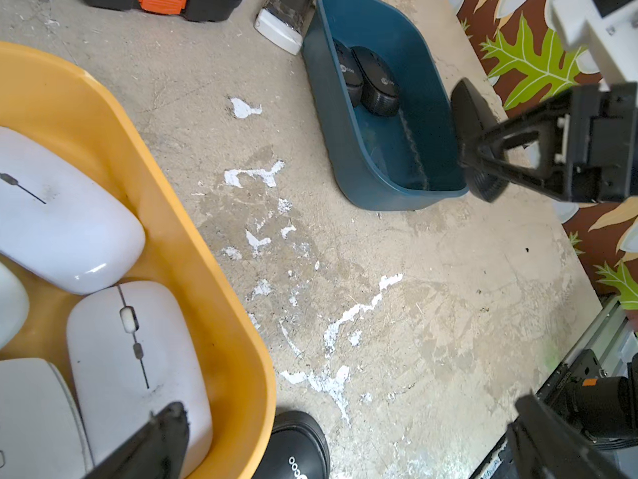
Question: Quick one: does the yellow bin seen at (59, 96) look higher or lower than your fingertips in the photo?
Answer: higher

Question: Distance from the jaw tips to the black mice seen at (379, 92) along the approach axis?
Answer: 14.4 inches

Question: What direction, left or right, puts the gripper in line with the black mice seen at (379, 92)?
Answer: right

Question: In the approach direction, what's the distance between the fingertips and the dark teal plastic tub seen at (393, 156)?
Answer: 13.7 inches

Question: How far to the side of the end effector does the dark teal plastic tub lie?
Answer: 1.7 inches to the right

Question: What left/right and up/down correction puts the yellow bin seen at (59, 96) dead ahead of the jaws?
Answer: 6.9 inches to the left / 2.5 inches up

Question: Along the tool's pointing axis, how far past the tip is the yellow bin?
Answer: 5.7 inches

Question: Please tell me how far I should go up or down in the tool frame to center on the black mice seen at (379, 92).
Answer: 1.7 inches up

